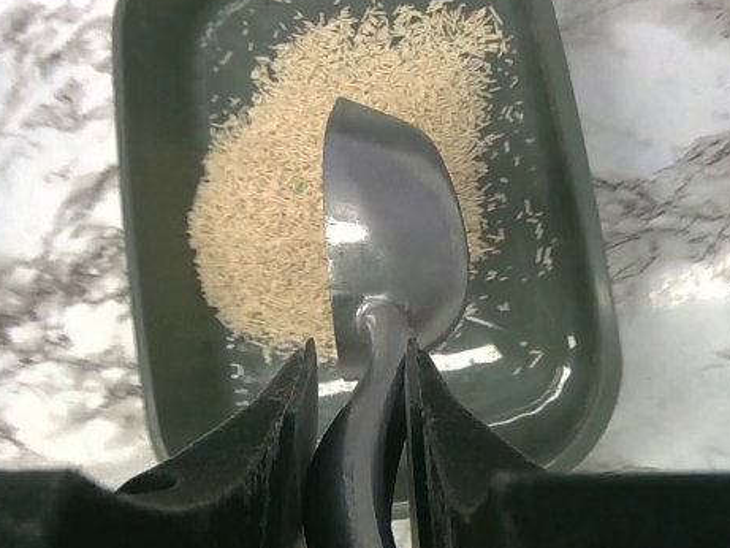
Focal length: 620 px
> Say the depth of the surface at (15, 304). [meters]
Approximately 0.499 meters.
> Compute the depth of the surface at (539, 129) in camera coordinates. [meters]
Approximately 0.336 meters.
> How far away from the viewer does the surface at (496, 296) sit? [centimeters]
Approximately 33.6 centimeters.
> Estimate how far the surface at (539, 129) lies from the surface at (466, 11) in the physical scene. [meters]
Approximately 0.087 meters.
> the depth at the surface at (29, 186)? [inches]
Approximately 19.9 inches.
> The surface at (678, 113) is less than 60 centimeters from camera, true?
Yes.
